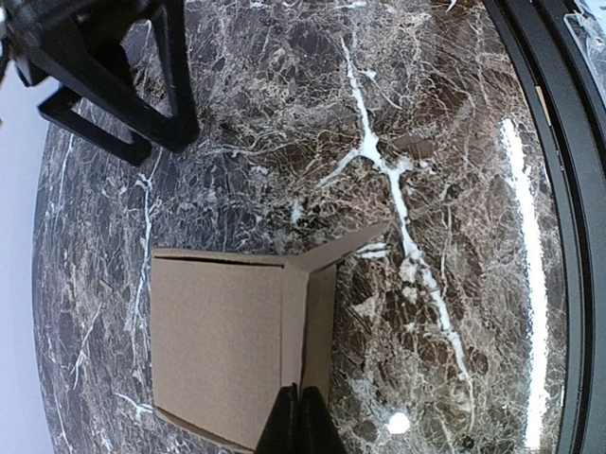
farther item, the spot at pixel column 258, row 402 vs the spot at pixel column 427, row 146: the spot at pixel column 427, row 146
farther item, the spot at pixel column 175, row 18 vs the spot at pixel column 251, row 424: the spot at pixel column 251, row 424
farther item, the spot at pixel column 461, row 348 vs the spot at pixel column 39, row 329: the spot at pixel column 39, row 329
the spot at pixel column 449, row 141 observed depth: 183mm
